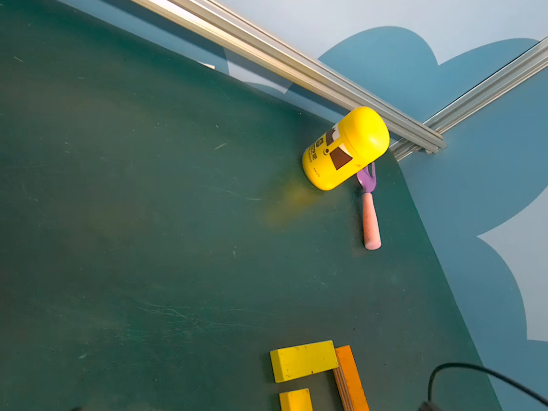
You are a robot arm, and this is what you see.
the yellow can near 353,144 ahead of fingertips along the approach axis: 36cm
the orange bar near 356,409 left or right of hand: right
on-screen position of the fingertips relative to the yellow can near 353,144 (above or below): below
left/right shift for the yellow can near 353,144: right 13cm
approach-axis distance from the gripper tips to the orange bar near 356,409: 17cm
